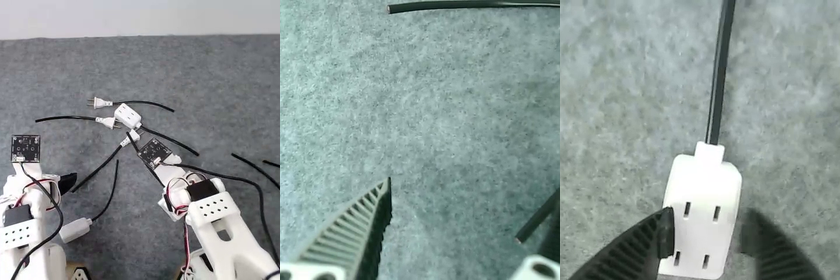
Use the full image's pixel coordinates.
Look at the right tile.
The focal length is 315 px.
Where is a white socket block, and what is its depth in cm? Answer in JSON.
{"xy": [706, 183], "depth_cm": 12.7}
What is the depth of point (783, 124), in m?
0.142
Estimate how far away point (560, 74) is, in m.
0.129
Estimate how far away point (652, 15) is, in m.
0.127
